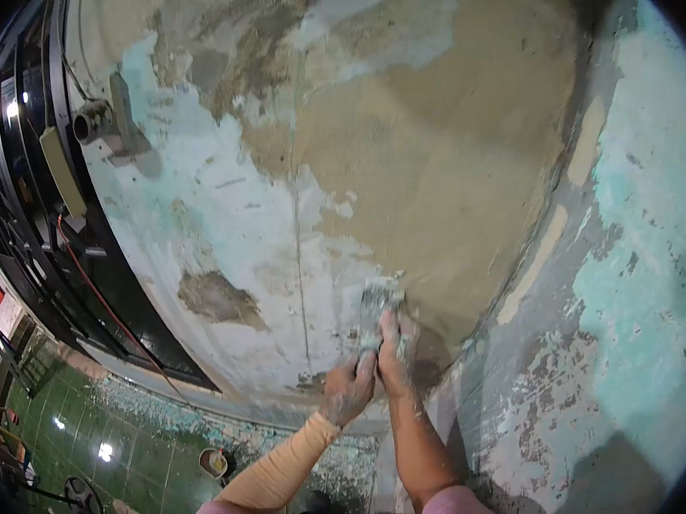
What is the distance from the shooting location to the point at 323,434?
12.25 inches

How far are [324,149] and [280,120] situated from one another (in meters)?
0.057

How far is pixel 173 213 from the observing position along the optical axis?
333mm

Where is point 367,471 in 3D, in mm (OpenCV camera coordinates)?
(145, 1192, 1111)

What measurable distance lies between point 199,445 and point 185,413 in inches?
9.36

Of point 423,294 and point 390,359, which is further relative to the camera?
point 423,294

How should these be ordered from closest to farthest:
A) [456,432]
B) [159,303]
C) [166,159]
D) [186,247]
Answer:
1. [166,159]
2. [186,247]
3. [456,432]
4. [159,303]

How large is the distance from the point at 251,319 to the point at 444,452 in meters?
0.441

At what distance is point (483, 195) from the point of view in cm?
28.4

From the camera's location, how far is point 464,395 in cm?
47.2

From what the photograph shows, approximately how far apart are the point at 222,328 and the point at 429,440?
1.569ft

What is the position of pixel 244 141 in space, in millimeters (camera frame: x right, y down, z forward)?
(-109, -130, 261)

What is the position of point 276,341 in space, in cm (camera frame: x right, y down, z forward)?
(-14.5, 18.3, 54.2)

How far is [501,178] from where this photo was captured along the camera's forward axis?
0.867ft

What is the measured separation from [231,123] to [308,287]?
0.880 feet

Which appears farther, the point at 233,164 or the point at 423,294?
the point at 423,294

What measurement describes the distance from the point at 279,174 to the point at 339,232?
0.107 metres

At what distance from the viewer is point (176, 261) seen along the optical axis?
1.328ft

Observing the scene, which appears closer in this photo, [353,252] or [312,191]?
[312,191]

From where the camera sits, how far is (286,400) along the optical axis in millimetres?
851

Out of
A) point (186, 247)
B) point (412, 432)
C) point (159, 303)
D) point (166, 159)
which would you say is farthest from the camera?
point (159, 303)

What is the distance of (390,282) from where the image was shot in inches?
15.48

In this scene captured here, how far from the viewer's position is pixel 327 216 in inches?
12.81
